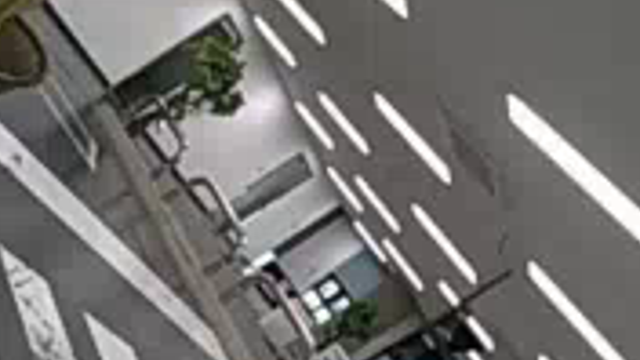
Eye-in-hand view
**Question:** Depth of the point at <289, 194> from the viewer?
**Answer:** 333.4 in

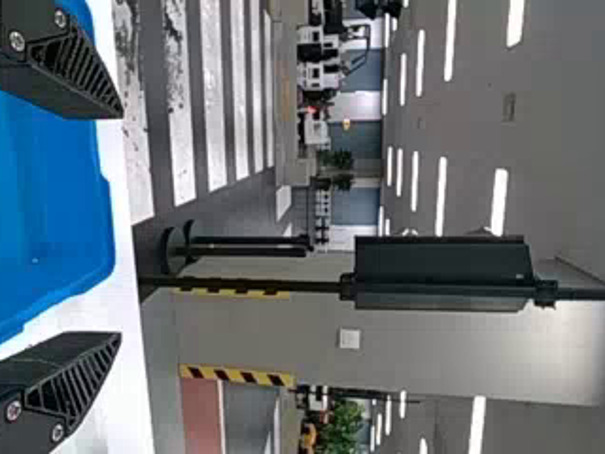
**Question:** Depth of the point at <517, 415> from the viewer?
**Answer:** 151.8 in

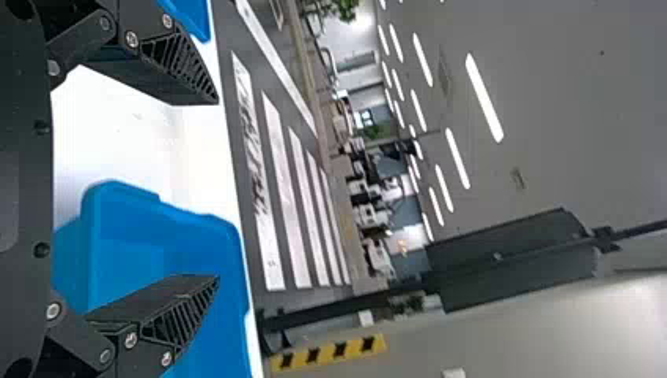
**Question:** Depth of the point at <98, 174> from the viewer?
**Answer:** 14.2 in

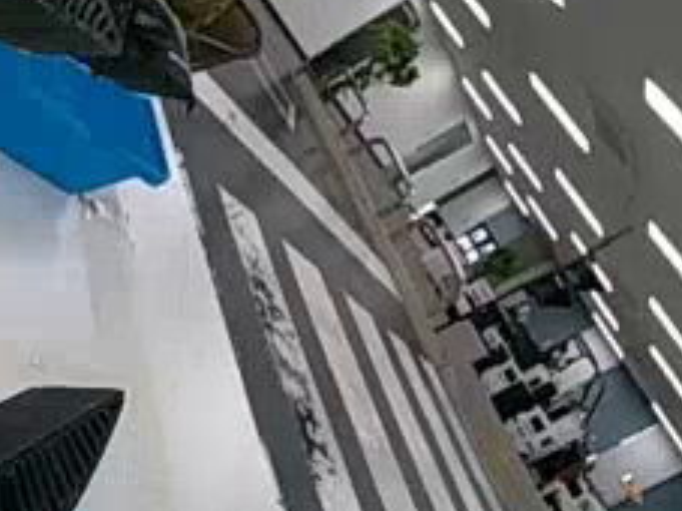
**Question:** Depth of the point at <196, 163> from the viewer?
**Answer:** 134.8 in

